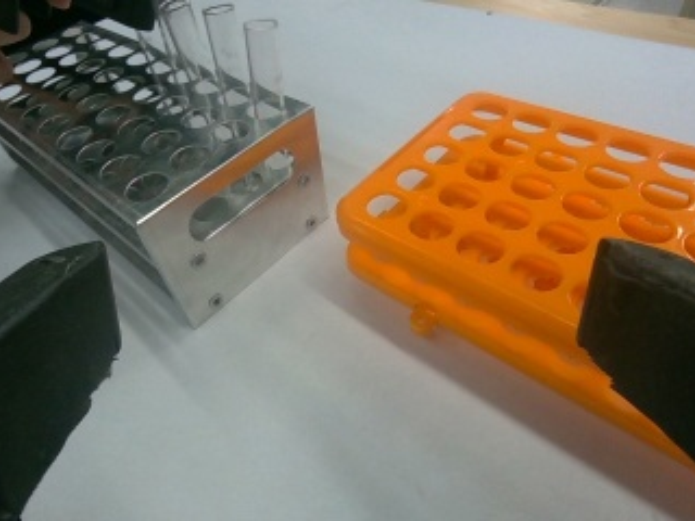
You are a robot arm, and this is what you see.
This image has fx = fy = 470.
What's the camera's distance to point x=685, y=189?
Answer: 20.1 centimetres
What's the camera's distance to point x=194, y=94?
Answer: 24.3 centimetres
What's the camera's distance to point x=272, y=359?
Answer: 21.8 centimetres
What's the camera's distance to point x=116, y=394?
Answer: 21.1 centimetres
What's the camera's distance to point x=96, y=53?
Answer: 29.7 centimetres
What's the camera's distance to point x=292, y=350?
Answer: 22.1 centimetres
